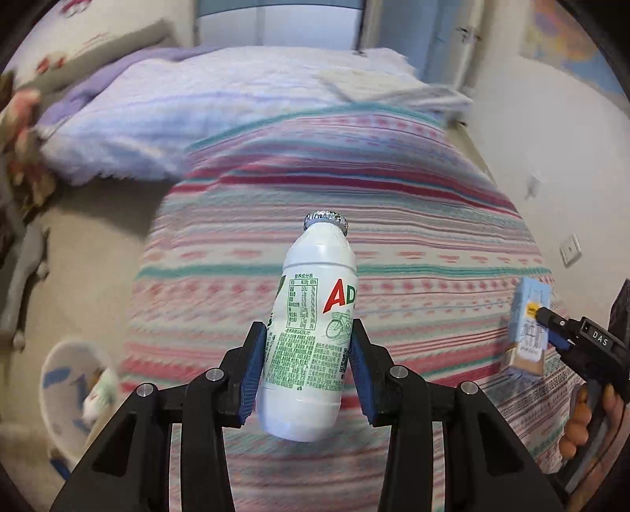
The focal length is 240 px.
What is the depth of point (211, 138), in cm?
41.8
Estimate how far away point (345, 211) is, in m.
0.37
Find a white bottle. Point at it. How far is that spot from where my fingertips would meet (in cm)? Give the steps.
Where the fingertips would meet: pixel (307, 328), depth ≈ 13.1 cm
White bottle: pixel (298, 400), depth ≈ 8.9 cm
Forward = object depth - fingertip depth = 8.9 - 13.1 = -4.2 cm
Right of the fingertips ≈ -0.4 cm
Down from the fingertips ≈ 2.1 cm
Straight-line distance = √(forward² + right² + down²) = √((-4.2)² + (-0.4)² + 2.1²) = 4.7 cm
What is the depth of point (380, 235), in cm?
35.0
